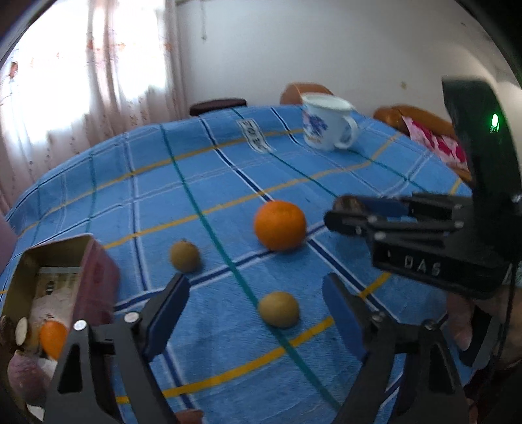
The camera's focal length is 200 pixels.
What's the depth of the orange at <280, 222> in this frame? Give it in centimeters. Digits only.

15.8

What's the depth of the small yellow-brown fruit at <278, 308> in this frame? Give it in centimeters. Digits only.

11.7

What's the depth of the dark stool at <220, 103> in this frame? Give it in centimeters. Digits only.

170.9

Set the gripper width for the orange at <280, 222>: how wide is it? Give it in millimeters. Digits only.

44

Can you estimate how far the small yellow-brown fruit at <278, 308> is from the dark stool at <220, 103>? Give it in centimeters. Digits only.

205.0

